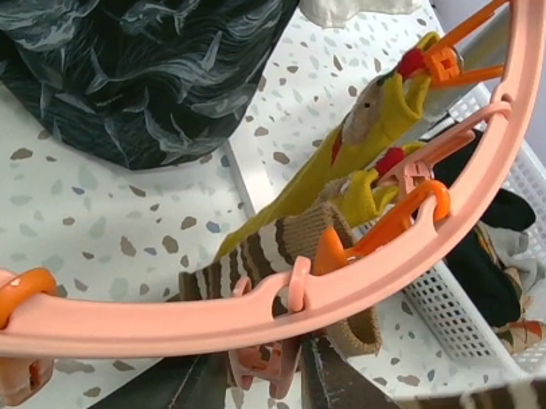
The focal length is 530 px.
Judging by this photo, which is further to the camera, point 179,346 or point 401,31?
point 401,31

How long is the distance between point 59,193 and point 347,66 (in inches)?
16.90

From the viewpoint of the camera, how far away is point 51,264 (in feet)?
1.44

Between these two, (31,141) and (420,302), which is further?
(420,302)

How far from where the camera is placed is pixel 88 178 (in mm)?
487

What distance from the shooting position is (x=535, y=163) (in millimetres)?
711

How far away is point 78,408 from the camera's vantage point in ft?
1.31

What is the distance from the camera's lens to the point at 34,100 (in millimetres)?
460

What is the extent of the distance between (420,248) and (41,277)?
97 mm

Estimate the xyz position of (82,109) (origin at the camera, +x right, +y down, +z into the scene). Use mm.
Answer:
(-161, -80, 455)

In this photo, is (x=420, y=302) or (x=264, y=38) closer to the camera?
(x=264, y=38)

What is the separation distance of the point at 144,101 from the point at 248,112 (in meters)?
0.19

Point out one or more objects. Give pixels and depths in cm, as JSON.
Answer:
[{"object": "pink clip", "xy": [264, 365], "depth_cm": 14.5}]

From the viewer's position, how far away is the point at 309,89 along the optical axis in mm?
675

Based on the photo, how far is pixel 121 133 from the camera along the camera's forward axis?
1.523 feet

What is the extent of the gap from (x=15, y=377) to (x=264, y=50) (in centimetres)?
32.8

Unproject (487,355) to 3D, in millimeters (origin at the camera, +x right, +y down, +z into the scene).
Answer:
(225, 159, 531)

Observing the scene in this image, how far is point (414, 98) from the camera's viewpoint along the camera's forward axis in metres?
0.24
